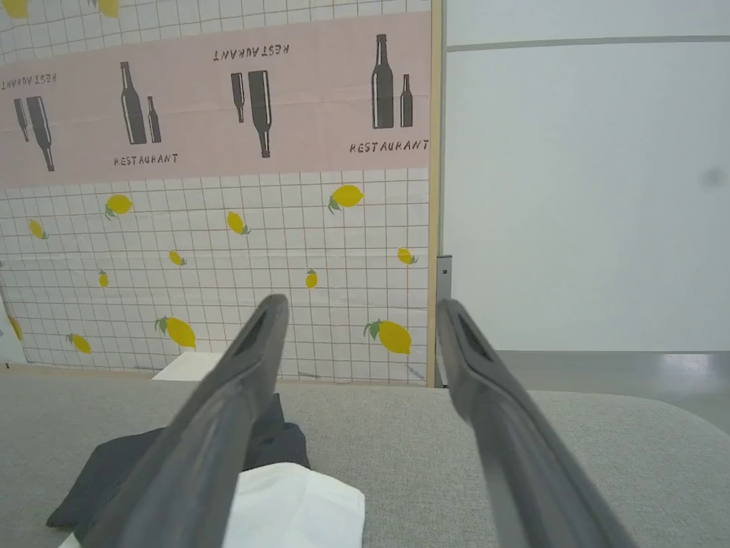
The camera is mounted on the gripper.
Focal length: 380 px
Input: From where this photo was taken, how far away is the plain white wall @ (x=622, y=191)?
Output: 39.4 in or so.
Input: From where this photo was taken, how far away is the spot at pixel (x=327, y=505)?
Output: 10.3 in or so.
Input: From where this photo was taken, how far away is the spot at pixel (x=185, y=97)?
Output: 33.6 in or so.
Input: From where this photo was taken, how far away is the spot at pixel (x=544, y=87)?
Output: 37.5 in or so.
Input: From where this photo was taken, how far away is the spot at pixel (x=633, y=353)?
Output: 44.2 in or so.
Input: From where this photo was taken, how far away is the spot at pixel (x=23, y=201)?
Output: 38.2 in or so.
